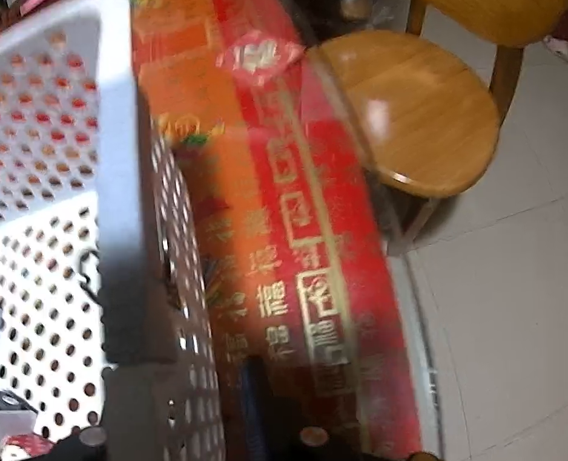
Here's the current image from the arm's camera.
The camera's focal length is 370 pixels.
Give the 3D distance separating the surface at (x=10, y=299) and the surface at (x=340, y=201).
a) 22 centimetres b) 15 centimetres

a)

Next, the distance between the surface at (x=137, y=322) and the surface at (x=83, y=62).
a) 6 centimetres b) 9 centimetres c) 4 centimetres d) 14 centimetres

d)

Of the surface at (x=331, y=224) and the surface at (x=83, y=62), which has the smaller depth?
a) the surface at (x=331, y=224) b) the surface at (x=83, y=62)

b)

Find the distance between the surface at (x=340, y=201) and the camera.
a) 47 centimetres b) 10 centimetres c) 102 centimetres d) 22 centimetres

d)

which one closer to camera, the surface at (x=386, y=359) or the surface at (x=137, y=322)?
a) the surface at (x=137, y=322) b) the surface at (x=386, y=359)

a)

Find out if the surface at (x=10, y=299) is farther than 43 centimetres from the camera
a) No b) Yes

a)

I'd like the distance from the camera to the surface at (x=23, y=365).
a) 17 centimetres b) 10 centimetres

a)

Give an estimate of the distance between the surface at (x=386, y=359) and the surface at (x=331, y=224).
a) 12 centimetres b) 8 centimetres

b)

